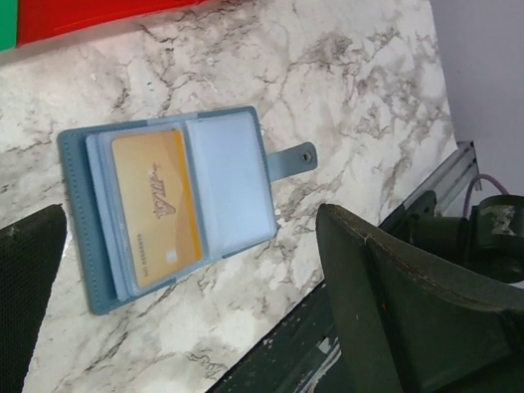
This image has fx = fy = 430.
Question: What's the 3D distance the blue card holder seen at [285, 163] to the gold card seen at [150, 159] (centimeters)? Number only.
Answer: 12.5

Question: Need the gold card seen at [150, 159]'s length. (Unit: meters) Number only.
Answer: 0.086

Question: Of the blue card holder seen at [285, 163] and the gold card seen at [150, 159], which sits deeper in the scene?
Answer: blue card holder

